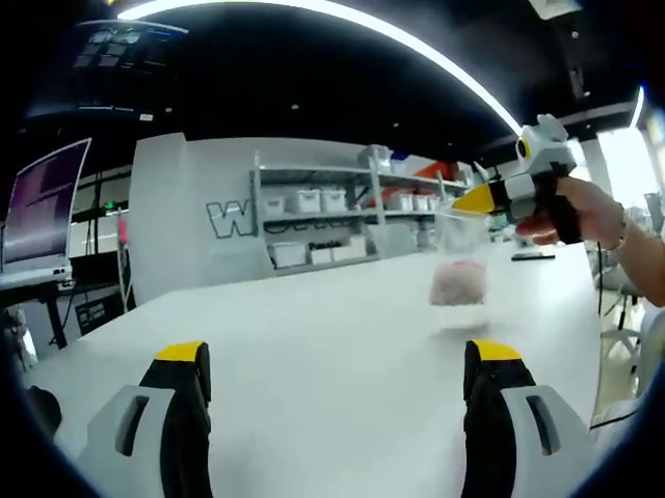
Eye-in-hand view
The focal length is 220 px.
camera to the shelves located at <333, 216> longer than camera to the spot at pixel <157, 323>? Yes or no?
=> Yes.
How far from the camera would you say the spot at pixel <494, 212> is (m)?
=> ~0.189 m.
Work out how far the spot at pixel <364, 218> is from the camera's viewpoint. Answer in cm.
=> ~367.1 cm.
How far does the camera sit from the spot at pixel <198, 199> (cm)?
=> ~260.3 cm.
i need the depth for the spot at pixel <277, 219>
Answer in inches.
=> ~99.5 in.
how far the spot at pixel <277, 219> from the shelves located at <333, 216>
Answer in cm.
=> ~70.7 cm.
